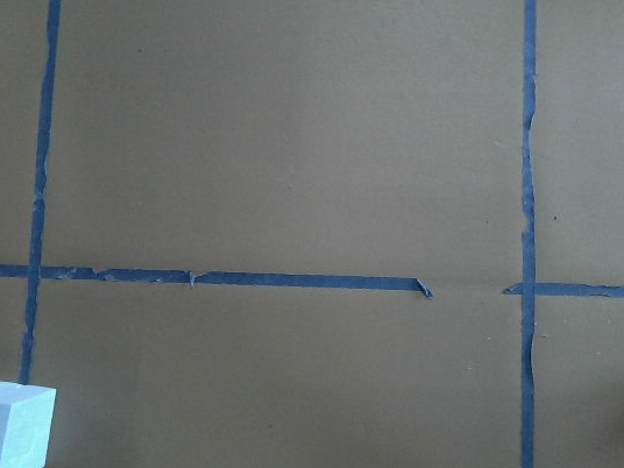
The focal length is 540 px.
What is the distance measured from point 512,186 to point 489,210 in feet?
0.089

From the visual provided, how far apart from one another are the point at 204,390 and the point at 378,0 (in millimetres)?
347

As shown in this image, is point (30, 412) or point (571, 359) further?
point (571, 359)

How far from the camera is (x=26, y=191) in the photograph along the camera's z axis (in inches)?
17.15

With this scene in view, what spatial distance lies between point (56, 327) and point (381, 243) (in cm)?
26.6

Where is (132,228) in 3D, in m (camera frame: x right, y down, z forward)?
(-0.144, -0.004, 0.432)

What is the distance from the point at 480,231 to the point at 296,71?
19.8 centimetres

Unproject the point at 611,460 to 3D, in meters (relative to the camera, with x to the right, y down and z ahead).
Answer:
(0.231, 0.175, 0.411)

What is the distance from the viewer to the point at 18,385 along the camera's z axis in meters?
0.413

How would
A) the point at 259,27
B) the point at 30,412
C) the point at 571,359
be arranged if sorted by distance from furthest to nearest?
the point at 259,27 → the point at 571,359 → the point at 30,412

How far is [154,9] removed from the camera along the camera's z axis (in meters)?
0.449

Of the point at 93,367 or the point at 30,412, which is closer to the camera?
the point at 30,412

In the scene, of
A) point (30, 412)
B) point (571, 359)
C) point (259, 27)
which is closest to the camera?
point (30, 412)

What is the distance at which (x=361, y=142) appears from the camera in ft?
1.433

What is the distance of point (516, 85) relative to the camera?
1.445 feet

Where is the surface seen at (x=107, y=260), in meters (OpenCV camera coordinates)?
(-0.163, 0.021, 0.430)

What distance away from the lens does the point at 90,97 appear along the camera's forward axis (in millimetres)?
442

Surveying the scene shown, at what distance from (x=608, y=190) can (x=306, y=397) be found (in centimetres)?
29.3

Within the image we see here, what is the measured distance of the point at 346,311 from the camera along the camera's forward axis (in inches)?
16.66

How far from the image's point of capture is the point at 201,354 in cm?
42.2

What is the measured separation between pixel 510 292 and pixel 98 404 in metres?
0.335

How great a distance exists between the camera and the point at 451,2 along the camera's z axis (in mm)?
448

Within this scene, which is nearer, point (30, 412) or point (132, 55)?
point (30, 412)
